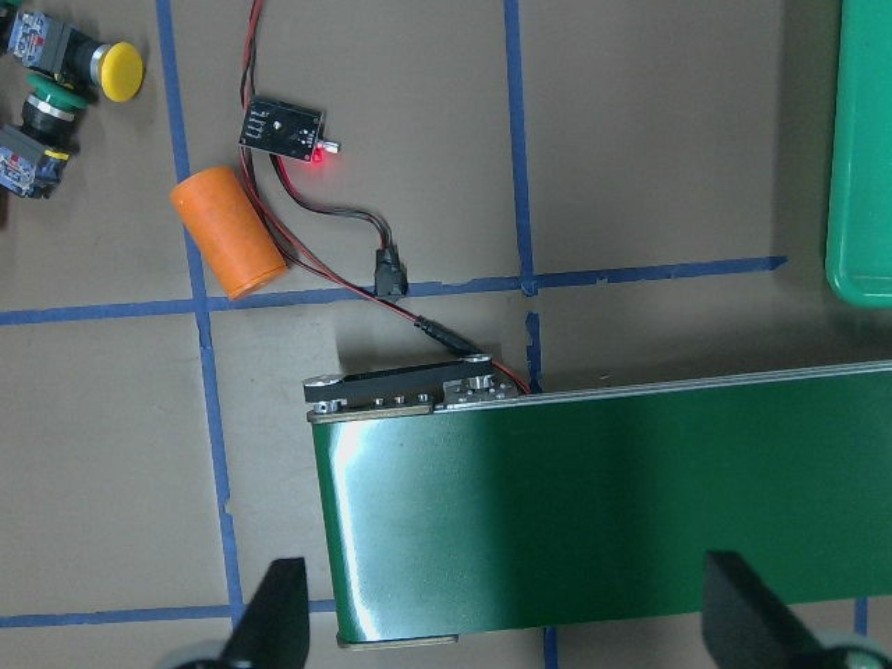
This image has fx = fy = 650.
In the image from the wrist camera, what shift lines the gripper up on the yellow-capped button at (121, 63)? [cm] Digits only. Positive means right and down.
-23.3, -20.8
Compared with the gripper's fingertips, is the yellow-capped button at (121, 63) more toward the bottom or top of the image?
top
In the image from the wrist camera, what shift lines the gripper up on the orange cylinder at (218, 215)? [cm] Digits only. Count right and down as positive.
-16.7, -10.7
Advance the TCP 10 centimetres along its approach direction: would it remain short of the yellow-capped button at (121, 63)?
yes
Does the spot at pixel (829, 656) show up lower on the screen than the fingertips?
yes
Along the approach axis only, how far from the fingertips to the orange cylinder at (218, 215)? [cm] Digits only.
27.7
